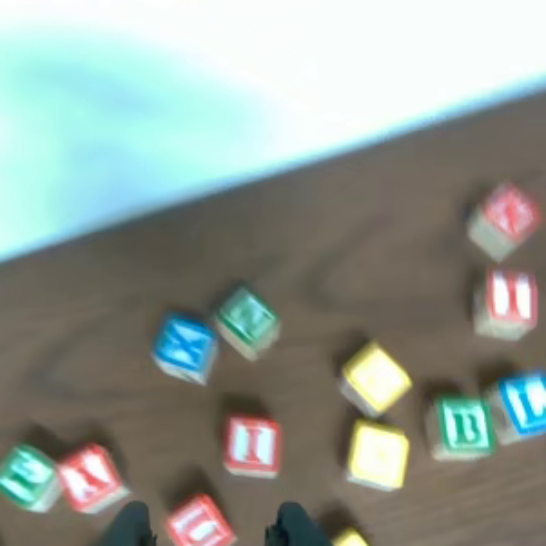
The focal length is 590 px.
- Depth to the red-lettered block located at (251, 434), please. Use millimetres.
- 361 millimetres
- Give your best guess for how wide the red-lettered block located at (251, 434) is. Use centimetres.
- 3.4 centimetres
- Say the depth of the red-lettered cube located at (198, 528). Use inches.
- 13.5 inches
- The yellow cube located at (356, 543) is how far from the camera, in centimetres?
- 33.5 centimetres
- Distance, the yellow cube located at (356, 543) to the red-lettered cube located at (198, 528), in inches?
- 3.6 inches
